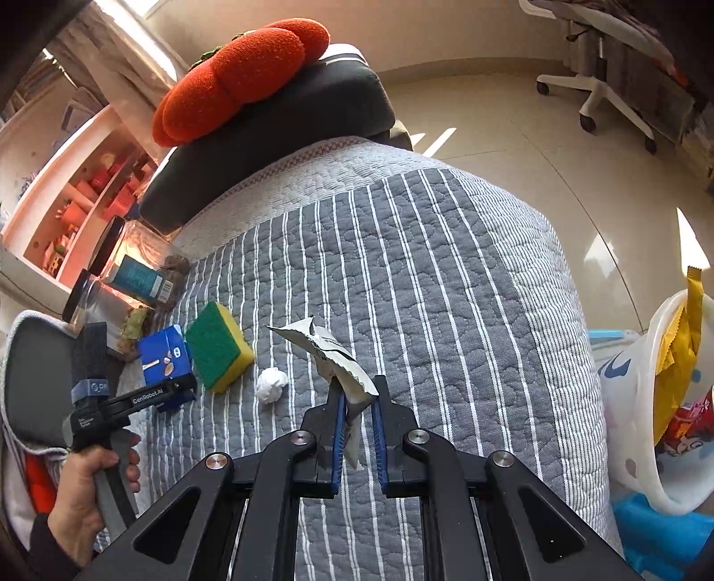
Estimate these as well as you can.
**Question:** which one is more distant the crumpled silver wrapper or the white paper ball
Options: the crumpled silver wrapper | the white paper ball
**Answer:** the white paper ball

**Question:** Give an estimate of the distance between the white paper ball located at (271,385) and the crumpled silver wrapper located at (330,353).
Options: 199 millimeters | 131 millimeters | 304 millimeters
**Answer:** 131 millimeters

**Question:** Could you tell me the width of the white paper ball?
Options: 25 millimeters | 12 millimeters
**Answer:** 25 millimeters

